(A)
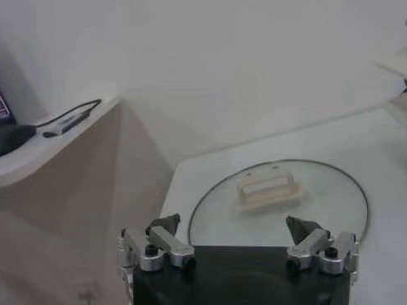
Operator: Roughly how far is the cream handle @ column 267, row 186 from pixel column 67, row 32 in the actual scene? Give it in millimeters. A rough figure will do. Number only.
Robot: 513
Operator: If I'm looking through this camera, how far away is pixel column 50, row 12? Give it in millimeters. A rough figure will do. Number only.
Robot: 569
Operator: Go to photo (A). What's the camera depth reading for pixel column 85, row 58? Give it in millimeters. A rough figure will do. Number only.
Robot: 604
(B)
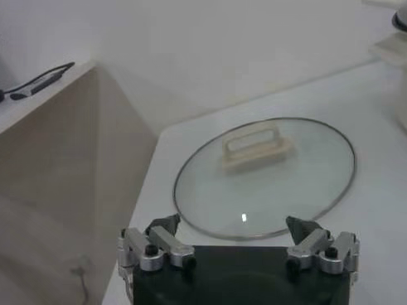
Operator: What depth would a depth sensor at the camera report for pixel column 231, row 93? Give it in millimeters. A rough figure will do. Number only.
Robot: 631
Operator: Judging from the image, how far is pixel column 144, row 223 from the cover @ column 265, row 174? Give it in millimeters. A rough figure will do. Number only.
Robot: 193
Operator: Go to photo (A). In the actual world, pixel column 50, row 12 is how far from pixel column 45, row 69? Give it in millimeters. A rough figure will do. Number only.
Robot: 118
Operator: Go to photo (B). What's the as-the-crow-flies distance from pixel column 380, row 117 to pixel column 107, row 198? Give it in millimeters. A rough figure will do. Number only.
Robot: 693
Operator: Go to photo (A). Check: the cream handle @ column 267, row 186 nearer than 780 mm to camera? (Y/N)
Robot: Y
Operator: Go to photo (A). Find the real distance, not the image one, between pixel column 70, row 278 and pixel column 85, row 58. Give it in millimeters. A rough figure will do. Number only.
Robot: 708
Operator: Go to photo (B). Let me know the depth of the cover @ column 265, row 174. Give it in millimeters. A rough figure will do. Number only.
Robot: 398
